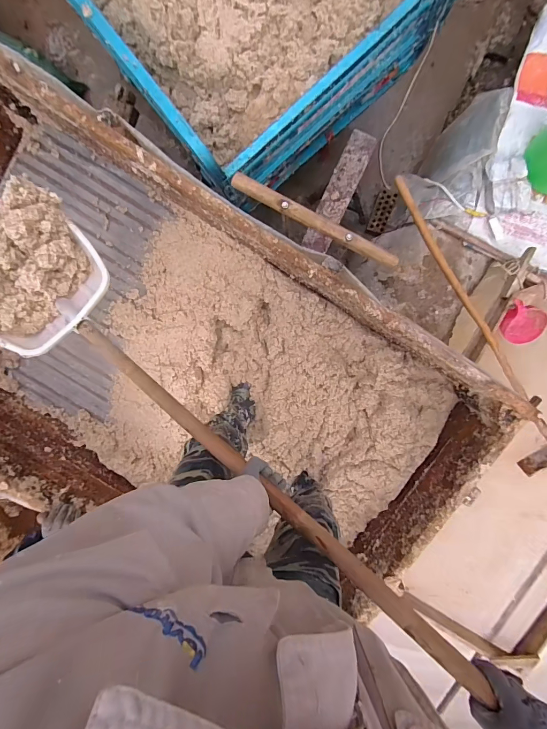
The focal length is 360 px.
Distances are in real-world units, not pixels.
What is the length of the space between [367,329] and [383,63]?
1.102 m

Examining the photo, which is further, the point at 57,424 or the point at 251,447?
the point at 57,424

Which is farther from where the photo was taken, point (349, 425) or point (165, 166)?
point (349, 425)

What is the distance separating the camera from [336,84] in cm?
127.9

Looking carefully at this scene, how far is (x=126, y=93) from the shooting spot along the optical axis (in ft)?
5.023

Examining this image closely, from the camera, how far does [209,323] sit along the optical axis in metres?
1.205

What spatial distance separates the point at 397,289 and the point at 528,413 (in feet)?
2.304

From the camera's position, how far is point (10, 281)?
88.4 cm

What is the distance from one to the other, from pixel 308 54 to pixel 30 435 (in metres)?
1.663

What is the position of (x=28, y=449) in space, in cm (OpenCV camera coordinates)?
(-81.0, 28.2, 117.3)

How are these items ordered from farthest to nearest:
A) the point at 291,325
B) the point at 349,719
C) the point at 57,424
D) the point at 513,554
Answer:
the point at 513,554, the point at 57,424, the point at 291,325, the point at 349,719

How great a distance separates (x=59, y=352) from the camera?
54.77 inches

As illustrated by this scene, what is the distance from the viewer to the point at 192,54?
1.248 m

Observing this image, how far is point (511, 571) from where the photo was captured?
175.6cm

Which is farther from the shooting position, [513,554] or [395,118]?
[395,118]

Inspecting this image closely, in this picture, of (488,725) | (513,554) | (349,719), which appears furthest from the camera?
(513,554)

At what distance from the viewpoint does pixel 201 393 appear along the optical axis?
1.257 m

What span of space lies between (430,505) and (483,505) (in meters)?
1.016

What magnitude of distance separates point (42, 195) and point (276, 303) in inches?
27.40

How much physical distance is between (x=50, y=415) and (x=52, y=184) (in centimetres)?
87.2

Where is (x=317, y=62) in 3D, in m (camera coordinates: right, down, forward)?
(0.158, -1.079, 1.269)

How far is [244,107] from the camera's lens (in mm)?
1312

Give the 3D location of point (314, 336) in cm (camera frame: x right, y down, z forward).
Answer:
(13.3, -9.0, 115.6)
